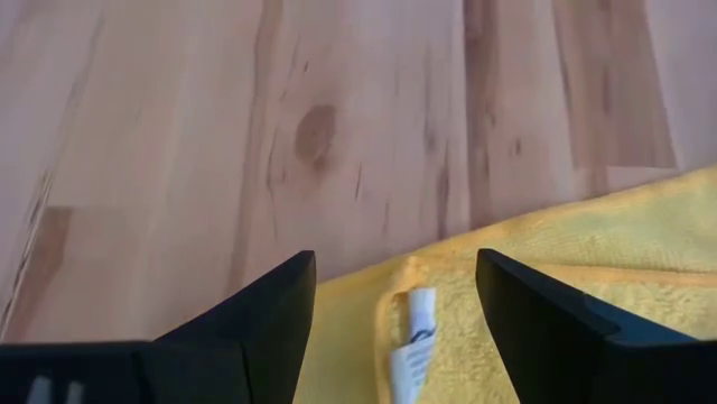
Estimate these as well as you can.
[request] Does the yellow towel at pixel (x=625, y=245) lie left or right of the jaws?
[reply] Right.
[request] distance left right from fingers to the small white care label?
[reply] Right by 0.8 centimetres.
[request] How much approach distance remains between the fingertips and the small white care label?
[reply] 0.6 centimetres.
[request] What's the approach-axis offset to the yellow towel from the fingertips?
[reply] 3.4 centimetres.
